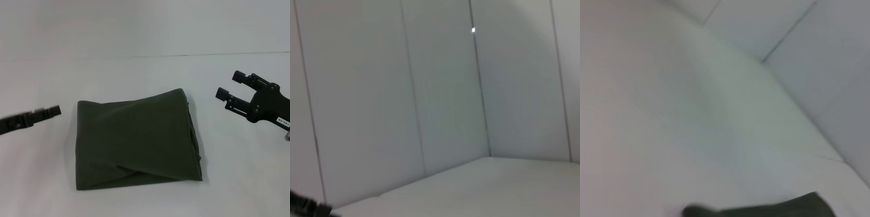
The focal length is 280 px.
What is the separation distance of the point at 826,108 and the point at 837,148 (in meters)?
0.155

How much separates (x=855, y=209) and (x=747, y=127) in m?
0.320

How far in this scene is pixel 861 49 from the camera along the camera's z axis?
994 mm

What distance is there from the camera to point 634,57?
0.502 metres

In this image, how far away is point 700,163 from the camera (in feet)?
1.290

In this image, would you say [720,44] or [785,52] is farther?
[785,52]

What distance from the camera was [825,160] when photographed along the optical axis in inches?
31.10

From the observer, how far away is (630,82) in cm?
43.2

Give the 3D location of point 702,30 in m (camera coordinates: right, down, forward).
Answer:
(-0.068, -0.290, 1.001)

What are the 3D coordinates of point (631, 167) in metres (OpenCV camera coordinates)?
(-0.099, 0.063, 0.306)

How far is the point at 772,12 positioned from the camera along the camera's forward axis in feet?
3.667

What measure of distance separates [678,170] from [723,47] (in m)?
0.734

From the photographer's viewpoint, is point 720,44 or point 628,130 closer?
point 628,130

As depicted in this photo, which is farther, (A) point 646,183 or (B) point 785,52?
(B) point 785,52

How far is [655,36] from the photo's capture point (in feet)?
2.132

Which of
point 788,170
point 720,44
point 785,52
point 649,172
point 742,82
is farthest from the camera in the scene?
point 785,52

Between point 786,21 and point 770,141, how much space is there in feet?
2.412

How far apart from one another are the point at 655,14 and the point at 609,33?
0.296 meters

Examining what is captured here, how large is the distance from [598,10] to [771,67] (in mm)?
853

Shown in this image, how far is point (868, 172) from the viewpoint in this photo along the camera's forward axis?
2.887ft

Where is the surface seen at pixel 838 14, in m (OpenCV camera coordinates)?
(0.453, -0.375, 1.088)

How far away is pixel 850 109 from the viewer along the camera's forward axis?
96.8cm

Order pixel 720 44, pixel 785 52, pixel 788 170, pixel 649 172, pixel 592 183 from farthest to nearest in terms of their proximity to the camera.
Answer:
pixel 785 52
pixel 720 44
pixel 788 170
pixel 649 172
pixel 592 183
